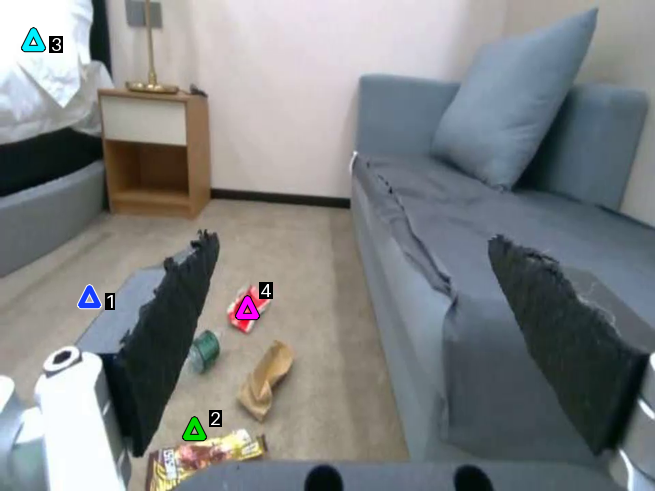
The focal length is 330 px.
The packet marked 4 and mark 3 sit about 103.4 centimeters from each other.
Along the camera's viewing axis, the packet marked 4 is 100.8 centimeters out.
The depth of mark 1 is 102.5 centimeters.
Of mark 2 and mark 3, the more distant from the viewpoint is mark 3.
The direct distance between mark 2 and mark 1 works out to 60.5 centimeters.
